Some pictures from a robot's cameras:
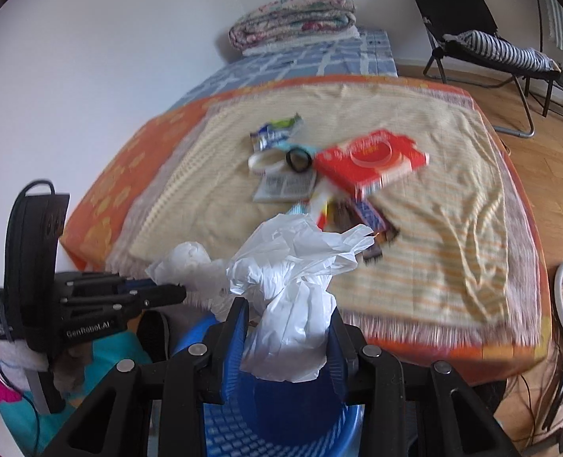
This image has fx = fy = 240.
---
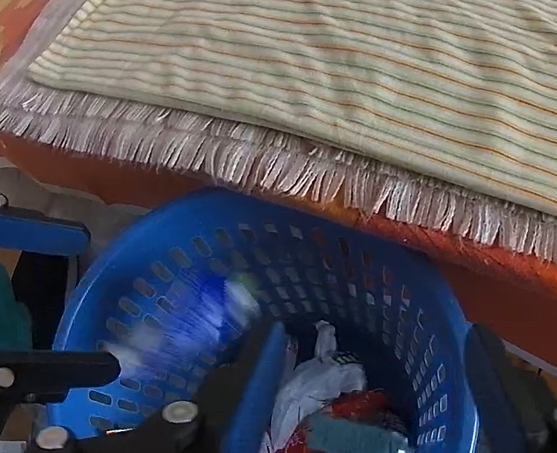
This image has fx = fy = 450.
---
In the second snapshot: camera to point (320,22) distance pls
about 25.1 centimeters
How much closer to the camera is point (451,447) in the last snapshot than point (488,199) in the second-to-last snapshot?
5.0 centimeters
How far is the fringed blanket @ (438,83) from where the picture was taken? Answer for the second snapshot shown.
about 21.1 centimeters
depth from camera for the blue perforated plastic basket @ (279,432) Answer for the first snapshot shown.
about 34.7 centimeters
